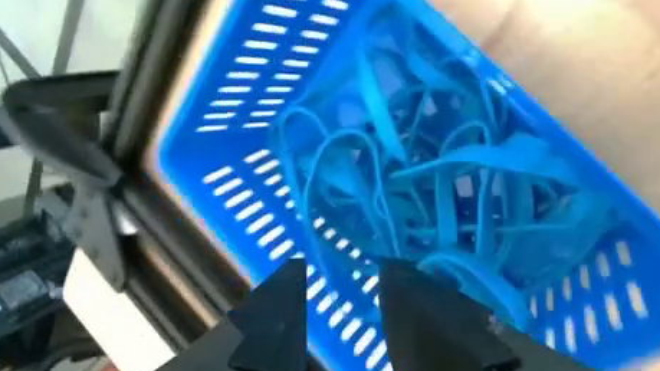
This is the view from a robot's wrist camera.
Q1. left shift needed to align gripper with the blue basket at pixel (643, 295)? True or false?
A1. false

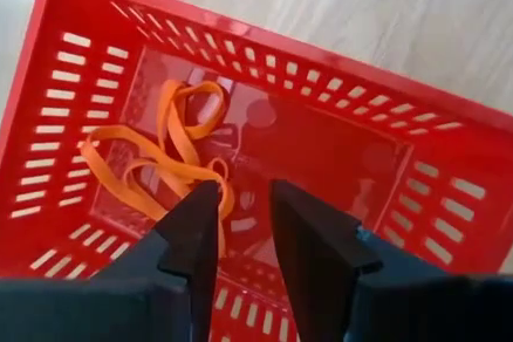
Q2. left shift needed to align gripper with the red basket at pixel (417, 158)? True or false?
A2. false

